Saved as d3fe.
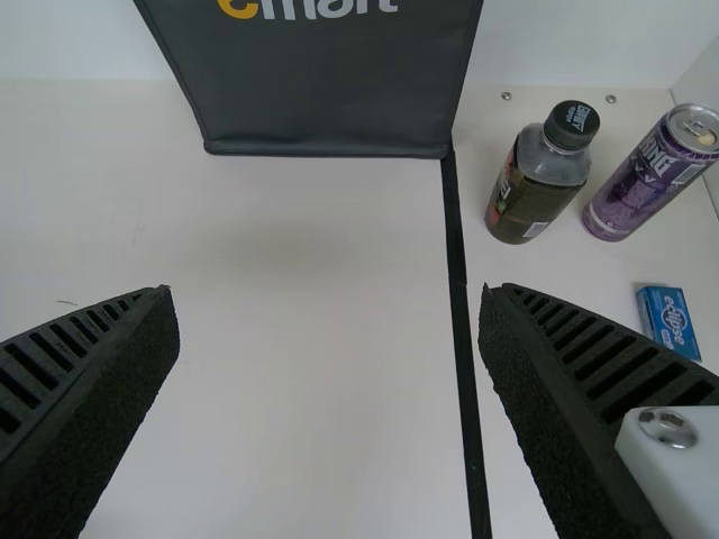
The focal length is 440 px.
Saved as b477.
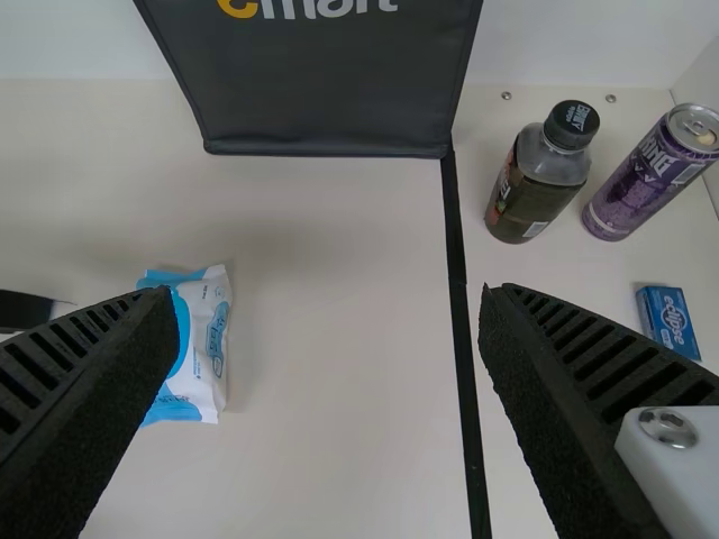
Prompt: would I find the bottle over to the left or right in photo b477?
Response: right

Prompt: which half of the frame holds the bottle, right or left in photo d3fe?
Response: right

